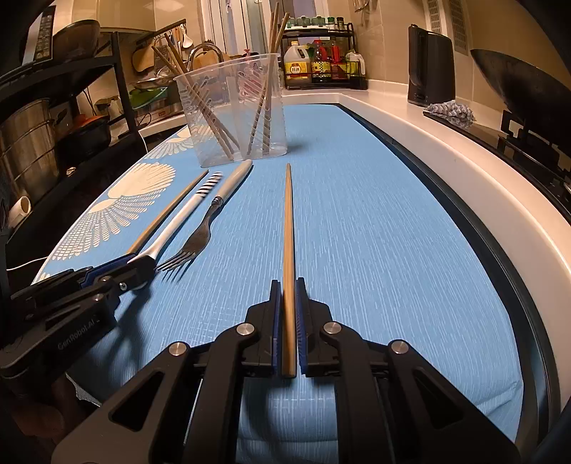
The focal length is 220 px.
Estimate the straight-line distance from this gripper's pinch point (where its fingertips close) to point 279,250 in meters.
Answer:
0.04

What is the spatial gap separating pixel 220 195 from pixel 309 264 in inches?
4.88

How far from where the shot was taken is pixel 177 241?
0.18 m

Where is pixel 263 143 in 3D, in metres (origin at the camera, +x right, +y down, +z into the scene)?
(-0.032, -0.132, 0.300)

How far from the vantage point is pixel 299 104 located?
2.160 feet

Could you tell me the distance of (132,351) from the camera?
0.318 feet

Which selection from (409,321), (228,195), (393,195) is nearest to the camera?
(409,321)

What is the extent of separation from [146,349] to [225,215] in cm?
13.7

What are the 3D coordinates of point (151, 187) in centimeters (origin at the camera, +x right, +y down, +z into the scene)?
(-20.8, -7.2, 28.9)

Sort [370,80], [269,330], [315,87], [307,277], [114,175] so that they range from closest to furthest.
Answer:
[269,330]
[307,277]
[114,175]
[370,80]
[315,87]

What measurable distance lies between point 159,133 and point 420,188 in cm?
91.1

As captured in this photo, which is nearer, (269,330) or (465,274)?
(269,330)

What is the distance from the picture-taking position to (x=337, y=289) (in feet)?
0.42

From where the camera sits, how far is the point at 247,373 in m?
0.06

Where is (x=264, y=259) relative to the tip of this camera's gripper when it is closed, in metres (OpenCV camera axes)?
(-0.015, -0.018, 0.023)

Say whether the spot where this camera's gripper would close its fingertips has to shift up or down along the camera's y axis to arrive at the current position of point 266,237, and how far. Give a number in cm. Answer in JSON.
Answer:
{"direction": "up", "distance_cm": 3.4}

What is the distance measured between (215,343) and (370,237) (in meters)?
0.13

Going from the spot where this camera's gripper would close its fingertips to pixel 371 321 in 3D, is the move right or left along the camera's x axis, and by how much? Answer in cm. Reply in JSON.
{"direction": "right", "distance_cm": 4.6}

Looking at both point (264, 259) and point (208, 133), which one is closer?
point (264, 259)

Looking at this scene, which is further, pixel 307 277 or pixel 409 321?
pixel 307 277

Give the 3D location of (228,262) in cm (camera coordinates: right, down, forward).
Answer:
(-4.0, 2.1, 15.3)

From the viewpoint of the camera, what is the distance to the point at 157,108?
0.98 meters

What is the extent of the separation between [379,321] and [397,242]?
6.9cm

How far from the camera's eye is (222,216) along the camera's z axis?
198 millimetres

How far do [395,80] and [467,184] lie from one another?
32.09 inches

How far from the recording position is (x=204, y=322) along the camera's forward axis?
0.380 feet

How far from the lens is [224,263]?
152mm
